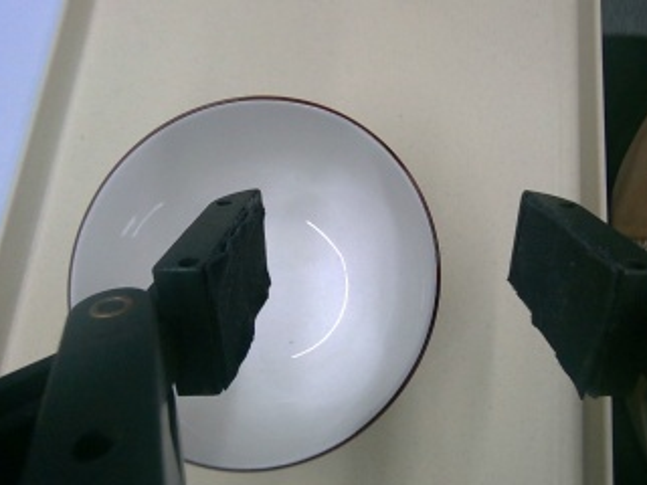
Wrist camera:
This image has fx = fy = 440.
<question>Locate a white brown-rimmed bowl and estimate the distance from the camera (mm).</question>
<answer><316, 287>, 199 mm</answer>
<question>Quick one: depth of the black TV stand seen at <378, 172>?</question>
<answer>Not found</answer>
